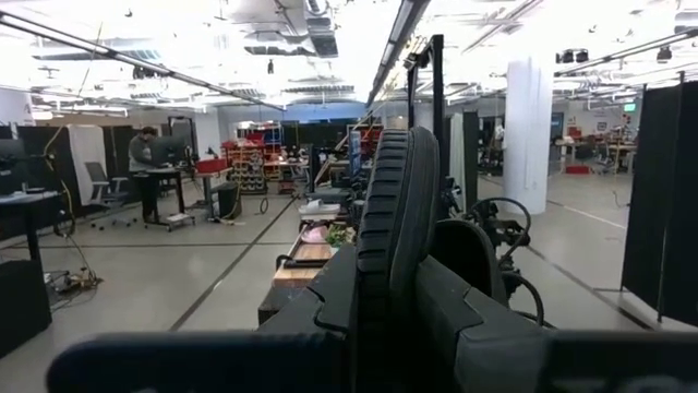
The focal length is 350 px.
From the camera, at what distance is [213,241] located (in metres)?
4.879

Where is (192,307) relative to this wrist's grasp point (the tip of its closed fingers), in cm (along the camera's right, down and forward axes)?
(-141.3, 93.2, 299.6)

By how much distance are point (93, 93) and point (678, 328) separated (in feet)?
23.552

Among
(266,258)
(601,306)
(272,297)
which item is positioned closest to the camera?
(272,297)

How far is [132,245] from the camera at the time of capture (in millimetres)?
4782

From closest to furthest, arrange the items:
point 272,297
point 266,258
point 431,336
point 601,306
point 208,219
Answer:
point 431,336
point 272,297
point 601,306
point 266,258
point 208,219

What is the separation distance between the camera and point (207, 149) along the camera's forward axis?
6.045 metres

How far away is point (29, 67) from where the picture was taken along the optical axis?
4.340 m

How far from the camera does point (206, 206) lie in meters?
6.168

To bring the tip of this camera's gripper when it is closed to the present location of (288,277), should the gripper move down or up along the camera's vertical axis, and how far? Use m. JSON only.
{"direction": "down", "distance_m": 0.335}

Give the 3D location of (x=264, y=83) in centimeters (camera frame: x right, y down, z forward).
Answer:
(-145.4, -194.2, 590.8)

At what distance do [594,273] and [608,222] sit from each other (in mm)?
2097

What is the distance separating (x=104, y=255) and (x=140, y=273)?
961 mm

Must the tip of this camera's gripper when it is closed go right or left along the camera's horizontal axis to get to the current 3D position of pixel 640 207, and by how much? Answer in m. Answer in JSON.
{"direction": "right", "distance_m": 2.353}

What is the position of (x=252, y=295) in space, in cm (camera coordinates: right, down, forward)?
(-93.3, 90.4, 333.3)

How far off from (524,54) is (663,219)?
3546 millimetres

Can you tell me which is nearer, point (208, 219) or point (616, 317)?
point (616, 317)

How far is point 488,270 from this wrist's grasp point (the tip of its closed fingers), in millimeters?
43

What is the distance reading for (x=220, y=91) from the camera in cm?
580.1

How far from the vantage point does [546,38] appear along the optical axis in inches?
198.84

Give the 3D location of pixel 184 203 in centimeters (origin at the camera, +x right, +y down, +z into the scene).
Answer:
(-289.6, 7.0, 612.9)

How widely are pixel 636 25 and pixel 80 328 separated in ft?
23.010

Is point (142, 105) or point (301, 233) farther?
point (142, 105)

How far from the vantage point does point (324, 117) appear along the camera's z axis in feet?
20.202

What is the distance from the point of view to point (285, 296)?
2139 mm

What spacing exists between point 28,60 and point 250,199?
3656 millimetres

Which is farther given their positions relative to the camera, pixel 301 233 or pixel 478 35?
pixel 478 35
